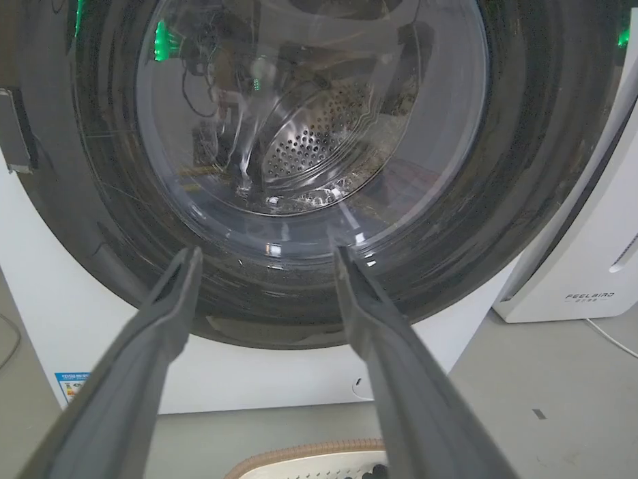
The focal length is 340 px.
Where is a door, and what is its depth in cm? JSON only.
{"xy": [113, 204], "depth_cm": 28.9}
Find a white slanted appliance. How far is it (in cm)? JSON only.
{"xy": [611, 225], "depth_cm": 61.9}
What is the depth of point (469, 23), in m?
0.27
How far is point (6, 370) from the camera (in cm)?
58.1
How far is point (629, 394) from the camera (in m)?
0.65
